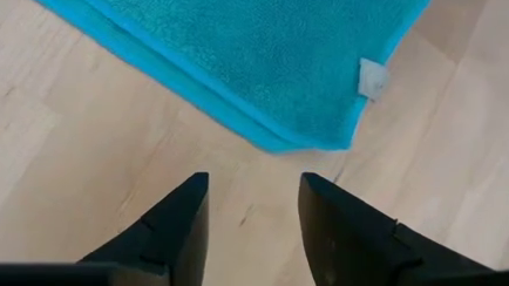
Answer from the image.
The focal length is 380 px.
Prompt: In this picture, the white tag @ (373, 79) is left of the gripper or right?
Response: right

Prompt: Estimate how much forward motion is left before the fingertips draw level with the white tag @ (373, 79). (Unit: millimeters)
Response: 132 millimeters

